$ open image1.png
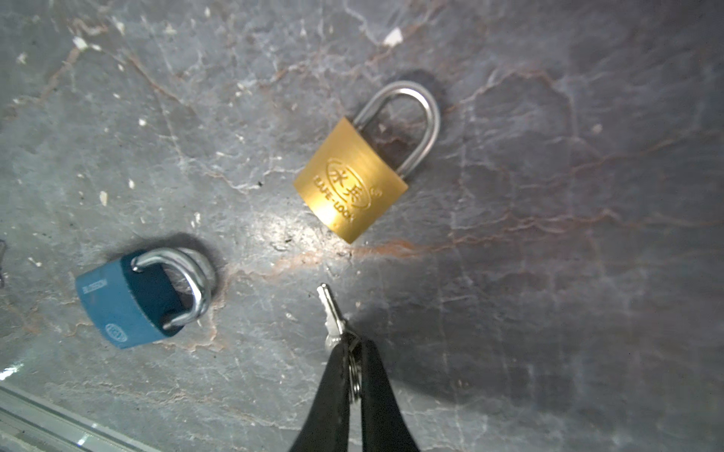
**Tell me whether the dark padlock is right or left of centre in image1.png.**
Left

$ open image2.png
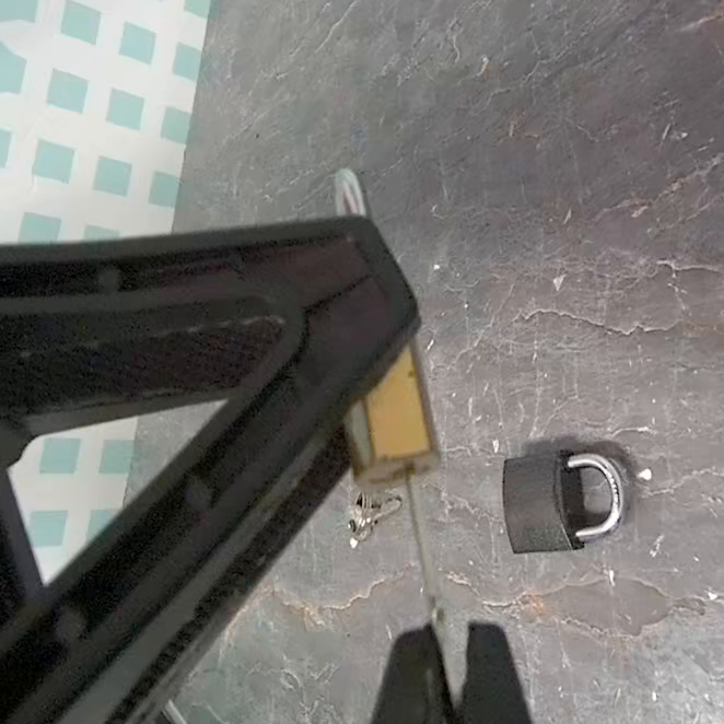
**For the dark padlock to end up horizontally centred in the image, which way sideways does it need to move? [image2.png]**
Left

